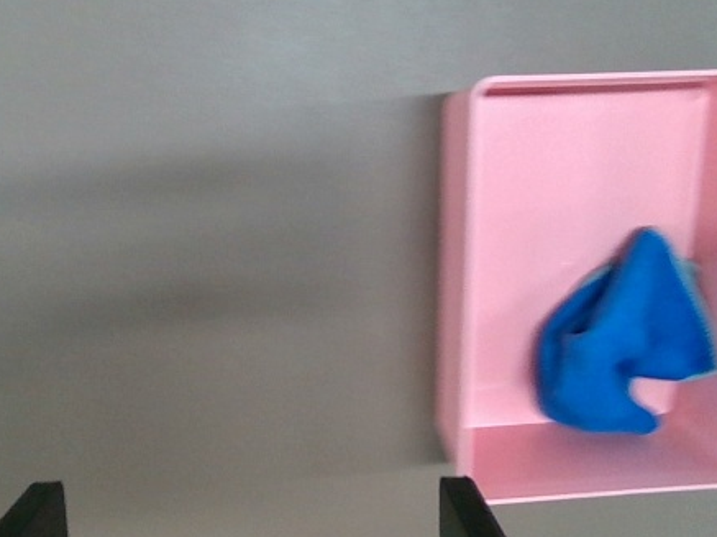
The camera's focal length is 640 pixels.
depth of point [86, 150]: 49 cm
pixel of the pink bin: [573, 155]
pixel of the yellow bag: yellow bag not found
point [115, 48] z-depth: 47 cm
